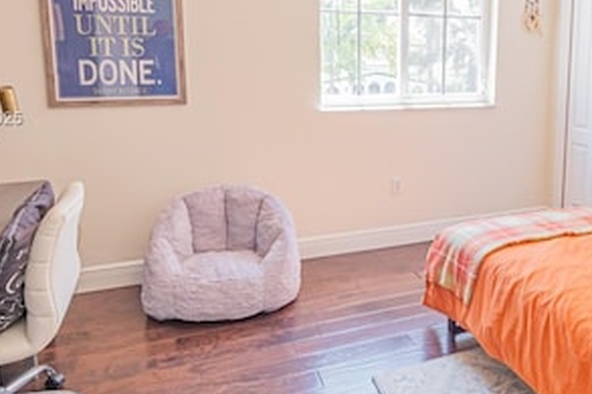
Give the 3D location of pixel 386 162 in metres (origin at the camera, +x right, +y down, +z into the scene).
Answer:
(0.66, -0.25, 3.70)

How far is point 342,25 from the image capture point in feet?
11.3

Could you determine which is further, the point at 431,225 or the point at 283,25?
the point at 431,225

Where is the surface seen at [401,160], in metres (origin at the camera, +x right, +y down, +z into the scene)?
(0.76, -0.26, 3.72)

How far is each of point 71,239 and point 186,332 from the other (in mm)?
938

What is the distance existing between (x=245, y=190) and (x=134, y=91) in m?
0.84

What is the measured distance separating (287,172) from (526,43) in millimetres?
2042

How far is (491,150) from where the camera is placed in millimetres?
3876

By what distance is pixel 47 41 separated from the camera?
121 inches

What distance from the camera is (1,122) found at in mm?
3177

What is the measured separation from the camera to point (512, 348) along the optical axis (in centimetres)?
201

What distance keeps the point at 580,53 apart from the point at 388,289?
2200 millimetres

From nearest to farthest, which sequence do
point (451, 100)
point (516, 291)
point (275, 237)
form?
point (516, 291) < point (275, 237) < point (451, 100)

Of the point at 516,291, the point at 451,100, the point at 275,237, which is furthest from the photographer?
the point at 451,100

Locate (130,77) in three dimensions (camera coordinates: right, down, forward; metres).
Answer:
(-0.90, -0.70, 3.21)

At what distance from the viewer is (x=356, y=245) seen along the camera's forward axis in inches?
149

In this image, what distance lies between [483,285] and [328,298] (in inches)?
44.2

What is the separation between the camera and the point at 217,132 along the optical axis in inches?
134

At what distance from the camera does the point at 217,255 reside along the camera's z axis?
3.20 meters

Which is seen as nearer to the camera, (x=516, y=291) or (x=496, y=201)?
(x=516, y=291)

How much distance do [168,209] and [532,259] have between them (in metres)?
2.01

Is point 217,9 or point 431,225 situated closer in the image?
point 217,9

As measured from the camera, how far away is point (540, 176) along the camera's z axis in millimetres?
4031
